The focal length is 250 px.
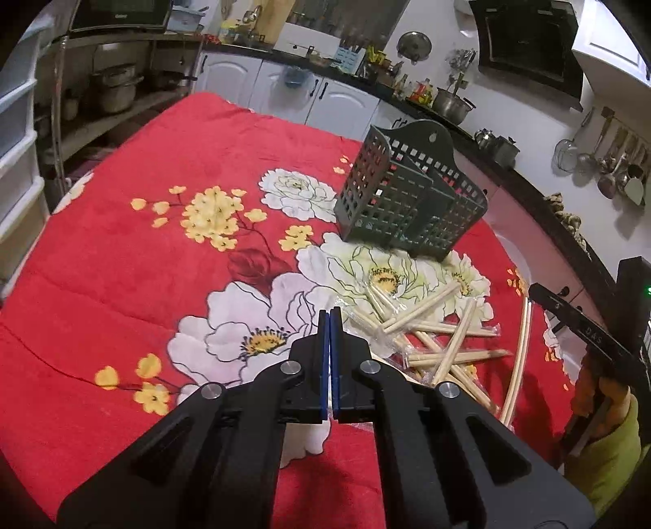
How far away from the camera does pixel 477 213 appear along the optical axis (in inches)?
11.43

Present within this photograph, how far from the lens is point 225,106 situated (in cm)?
46.0

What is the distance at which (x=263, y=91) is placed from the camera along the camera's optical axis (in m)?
1.325

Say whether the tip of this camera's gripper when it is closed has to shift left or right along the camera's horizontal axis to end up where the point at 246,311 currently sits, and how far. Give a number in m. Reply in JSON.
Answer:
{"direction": "left", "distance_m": 0.058}

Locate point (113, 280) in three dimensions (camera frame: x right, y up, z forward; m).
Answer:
(-0.162, -0.016, 0.140)

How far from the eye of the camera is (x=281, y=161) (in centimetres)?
36.0

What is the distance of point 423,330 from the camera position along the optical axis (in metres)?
0.227

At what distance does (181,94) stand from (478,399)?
1735 mm

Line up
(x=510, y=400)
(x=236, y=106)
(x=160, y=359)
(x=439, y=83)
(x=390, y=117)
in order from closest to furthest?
1. (x=160, y=359)
2. (x=510, y=400)
3. (x=236, y=106)
4. (x=390, y=117)
5. (x=439, y=83)

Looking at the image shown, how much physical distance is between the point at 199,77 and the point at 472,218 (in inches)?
68.65

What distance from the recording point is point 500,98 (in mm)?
1053

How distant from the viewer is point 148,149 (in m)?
0.264

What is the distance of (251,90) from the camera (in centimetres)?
130.6

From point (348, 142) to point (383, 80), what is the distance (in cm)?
166.3

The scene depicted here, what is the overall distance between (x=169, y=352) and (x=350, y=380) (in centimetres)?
12.4

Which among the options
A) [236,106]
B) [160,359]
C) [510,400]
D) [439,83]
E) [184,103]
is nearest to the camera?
[160,359]

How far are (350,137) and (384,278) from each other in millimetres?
1630

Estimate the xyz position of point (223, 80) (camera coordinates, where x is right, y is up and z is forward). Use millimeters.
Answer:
(-654, 1151, 1214)

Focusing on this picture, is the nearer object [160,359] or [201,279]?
[160,359]

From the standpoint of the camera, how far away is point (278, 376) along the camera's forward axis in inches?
2.85

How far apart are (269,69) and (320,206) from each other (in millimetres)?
1482

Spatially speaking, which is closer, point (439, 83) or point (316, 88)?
point (316, 88)

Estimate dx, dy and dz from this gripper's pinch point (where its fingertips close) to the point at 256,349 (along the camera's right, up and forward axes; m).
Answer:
(-0.046, -0.026, 0.027)

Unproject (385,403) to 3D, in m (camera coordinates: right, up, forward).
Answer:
(0.017, -0.040, 0.060)

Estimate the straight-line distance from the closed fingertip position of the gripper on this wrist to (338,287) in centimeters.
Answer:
9.7

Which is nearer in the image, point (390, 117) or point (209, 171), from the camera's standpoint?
point (209, 171)

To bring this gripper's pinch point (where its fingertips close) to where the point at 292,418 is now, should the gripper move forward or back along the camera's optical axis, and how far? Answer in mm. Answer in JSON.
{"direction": "back", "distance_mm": 66}
